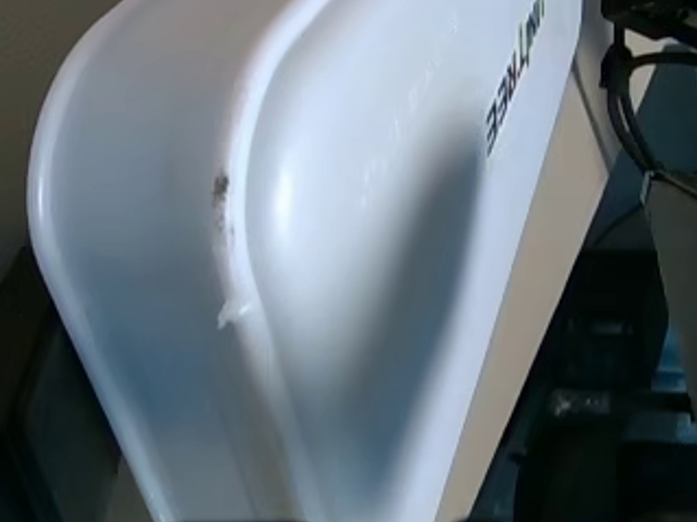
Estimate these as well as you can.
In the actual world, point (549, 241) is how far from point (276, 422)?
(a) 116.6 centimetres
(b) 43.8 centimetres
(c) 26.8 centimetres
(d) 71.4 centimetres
c
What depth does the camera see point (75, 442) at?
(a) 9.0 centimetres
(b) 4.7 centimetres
a
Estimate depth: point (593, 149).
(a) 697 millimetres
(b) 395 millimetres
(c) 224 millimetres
b
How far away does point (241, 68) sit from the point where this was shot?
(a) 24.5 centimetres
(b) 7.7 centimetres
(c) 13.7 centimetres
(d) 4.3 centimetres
b
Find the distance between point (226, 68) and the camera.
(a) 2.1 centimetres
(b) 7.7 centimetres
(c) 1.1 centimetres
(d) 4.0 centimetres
b
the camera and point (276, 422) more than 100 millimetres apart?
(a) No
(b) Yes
a
